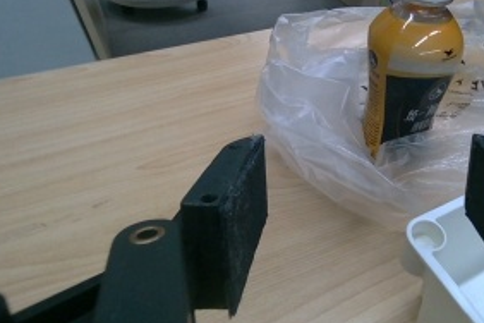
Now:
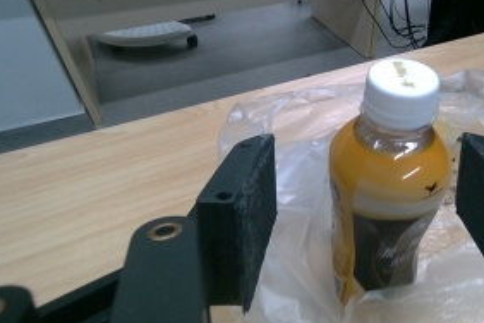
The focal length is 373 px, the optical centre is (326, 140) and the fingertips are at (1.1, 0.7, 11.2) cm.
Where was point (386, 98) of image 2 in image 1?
out of view
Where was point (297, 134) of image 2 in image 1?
[330, 47]
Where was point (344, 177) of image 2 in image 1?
[380, 49]
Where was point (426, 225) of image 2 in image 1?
[442, 93]
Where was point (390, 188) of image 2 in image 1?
[418, 49]
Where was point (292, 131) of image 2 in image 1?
[324, 45]
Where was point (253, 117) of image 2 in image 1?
[295, 27]
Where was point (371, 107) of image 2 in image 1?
out of view
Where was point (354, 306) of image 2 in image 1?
[384, 150]
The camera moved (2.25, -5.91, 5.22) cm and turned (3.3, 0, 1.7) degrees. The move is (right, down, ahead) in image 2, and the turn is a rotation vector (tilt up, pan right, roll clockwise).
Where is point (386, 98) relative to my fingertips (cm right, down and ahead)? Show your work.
In image 1: out of view, so can't triangulate
Depth by eye ≈ 14.3 cm
Right of the camera = (x − centre x) × depth ÷ focal length = (386 − 326) × 14.3 ÷ 373 = 2.3 cm
Down from the camera = (y − centre y) × depth ÷ focal length = (98 − 140) × 14.3 ÷ 373 = -1.6 cm
Offset = (right, down, depth) − fingertips = (2.3, -1.6, 14.3) − (1.1, 0.7, 11.2) = (1.2, -2.3, 3.1) cm
Between the fingers? no
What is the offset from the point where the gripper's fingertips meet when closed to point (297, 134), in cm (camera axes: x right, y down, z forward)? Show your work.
In image 1: (330, 47)
Lens distortion: small
With the camera's turn undone = (330, 47) rotated by (-3.3, 0, -1.7) degrees = (328, 69)
Disparity in y = 69 − 134 = -65 px
Pixels from centre = 69 − 140 = -71 px
Depth = (focal length × move down − pixels from centre × move ahead) ÷ disparity = (373 × (-5.91) − (-71) × 5.22) ÷ (-65) = (-2204.43 − (-370.62)) ÷ (-65) = -1833.81 ÷ (-65) = 28.2 cm
Right of the camera = (x − centre x) × depth ÷ focal length = (297 − 326) × 28.2 ÷ 373 = -2.2 cm
Down from the camera = (y − centre y) × depth ÷ focal length = (134 − 140) × 28.2 ÷ 373 = -0.5 cm
Offset = (right, down, depth) − fingertips = (-2.2, -0.5, 28.2) − (1.1, 0.7, 11.2) = (-3.3, -1.2, 17.0) cm
Between the fingers? no
